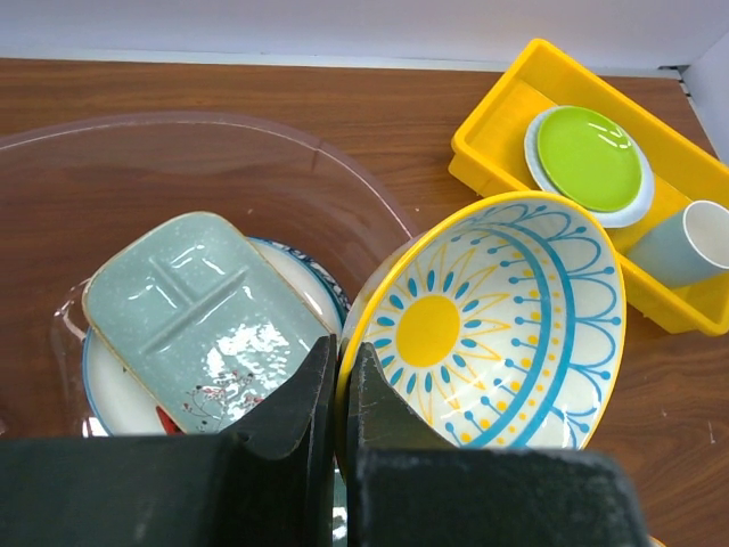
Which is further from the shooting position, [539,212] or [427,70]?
[427,70]

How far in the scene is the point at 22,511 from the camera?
3.0 cm

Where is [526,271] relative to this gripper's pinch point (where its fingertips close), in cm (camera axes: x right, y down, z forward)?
(7.2, -2.7, 3.3)

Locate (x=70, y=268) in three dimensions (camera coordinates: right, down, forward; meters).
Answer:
(-0.286, -0.008, 0.417)

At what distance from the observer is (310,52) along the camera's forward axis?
1.882 feet

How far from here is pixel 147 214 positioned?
1.483 feet

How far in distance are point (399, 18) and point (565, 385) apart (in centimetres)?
53.1

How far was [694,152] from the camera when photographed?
58.1 cm

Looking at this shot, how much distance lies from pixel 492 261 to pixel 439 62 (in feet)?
1.76

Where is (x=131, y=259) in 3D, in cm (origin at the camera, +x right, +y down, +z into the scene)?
(-19.4, -1.4, 35.5)

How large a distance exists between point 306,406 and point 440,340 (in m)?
0.11

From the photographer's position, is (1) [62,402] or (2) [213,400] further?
(1) [62,402]

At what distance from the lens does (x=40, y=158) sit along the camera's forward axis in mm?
303

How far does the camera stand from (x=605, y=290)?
0.17 metres

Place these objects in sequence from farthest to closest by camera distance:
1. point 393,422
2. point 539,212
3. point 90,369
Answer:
point 90,369 > point 539,212 > point 393,422

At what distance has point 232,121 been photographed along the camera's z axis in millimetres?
328

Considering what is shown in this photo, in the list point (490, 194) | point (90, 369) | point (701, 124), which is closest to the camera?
point (90, 369)

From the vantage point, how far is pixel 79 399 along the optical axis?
0.38 m

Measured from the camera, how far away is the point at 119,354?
0.33m

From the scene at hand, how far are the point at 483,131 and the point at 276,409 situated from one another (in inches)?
22.50

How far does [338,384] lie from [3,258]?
1.461 ft

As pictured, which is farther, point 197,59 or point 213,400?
point 197,59

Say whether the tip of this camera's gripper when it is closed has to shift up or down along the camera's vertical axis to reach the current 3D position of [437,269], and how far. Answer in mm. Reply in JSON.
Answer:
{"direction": "up", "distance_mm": 27}

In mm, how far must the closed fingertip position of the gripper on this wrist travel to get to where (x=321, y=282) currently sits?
268

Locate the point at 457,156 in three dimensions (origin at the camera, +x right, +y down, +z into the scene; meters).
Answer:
(0.101, -0.142, 0.522)

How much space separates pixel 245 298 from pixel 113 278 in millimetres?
102

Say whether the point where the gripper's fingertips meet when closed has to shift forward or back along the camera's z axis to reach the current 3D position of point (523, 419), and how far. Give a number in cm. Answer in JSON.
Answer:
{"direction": "forward", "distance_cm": 3.8}
